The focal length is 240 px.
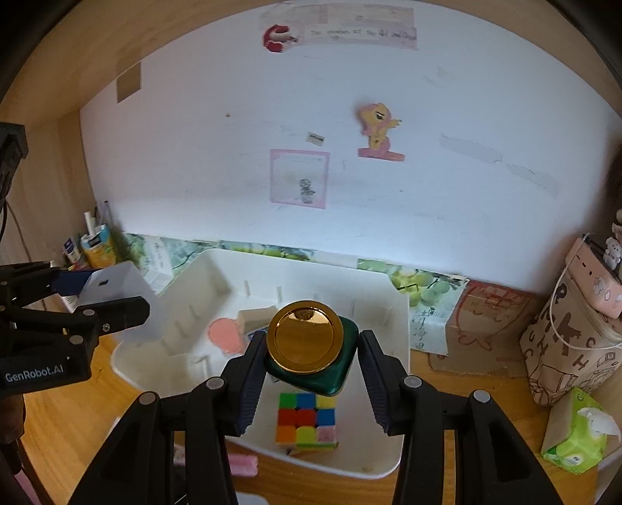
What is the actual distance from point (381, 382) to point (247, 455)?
0.207m

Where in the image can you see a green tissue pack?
[575,435]

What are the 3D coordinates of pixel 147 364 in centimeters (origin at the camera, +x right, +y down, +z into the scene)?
(-22.0, 11.8, 24.4)

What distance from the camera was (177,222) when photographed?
36.0 cm

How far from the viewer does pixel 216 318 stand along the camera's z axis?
35.9 cm

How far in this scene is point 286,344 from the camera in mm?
90

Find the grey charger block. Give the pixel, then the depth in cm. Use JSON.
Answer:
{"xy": [113, 288], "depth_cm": 10.7}

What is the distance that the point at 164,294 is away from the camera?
0.918ft

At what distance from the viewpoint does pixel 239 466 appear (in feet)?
0.571

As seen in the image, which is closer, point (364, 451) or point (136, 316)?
point (136, 316)

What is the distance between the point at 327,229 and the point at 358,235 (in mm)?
39

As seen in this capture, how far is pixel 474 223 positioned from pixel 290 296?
28.4cm

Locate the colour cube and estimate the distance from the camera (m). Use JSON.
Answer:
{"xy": [307, 422], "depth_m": 0.190}

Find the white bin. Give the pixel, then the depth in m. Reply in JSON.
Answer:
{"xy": [389, 458], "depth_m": 0.138}

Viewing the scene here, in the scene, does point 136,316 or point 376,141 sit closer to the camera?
point 136,316

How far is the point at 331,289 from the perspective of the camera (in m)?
0.347

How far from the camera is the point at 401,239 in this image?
279mm

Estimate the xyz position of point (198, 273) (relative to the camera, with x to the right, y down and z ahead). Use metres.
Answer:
(-0.182, -0.001, 0.347)

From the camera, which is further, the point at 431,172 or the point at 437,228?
the point at 437,228

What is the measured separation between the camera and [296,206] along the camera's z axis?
0.292 metres

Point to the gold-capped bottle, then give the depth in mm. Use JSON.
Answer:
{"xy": [305, 342], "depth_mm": 89}

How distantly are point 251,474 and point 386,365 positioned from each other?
208 millimetres
